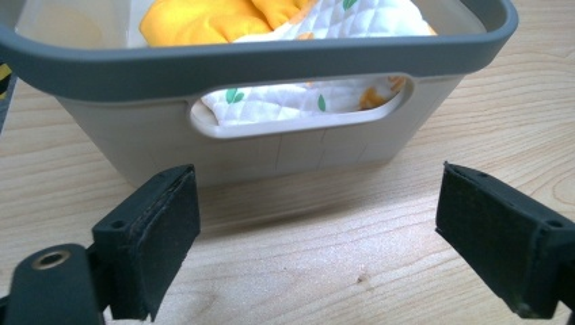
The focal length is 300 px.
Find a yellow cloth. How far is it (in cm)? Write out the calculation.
Position in the image: (181, 22)
Edge pixels: (141, 23), (285, 23)
Span in the image = 285 - 141 = 144 px
Real span ≈ 9.5 cm
Depth = focal length · real span / span in the image = 300 · 9.5 / 144 = 19.8 cm
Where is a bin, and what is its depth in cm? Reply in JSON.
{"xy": [128, 87], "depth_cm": 8.3}
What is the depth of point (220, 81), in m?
0.089
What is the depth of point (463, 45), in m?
0.103
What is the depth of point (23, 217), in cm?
13.9
